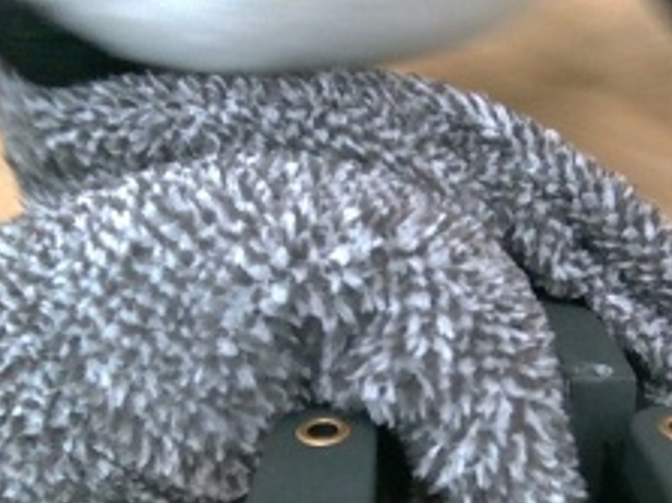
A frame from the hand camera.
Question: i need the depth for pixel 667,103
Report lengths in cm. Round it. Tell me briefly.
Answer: 18 centimetres from the camera.

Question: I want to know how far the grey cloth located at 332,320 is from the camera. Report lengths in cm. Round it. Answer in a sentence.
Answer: That's 7 centimetres.

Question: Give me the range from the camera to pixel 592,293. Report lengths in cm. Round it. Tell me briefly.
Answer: 9 centimetres.

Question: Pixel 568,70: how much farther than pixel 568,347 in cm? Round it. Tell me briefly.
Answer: By about 11 centimetres.

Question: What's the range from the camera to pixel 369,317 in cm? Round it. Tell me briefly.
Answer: Roughly 7 centimetres.

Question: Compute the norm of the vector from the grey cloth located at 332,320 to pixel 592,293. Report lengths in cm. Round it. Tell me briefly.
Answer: approx 4 centimetres

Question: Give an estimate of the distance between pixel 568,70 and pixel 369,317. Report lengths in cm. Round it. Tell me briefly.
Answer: Around 15 centimetres, point to point.

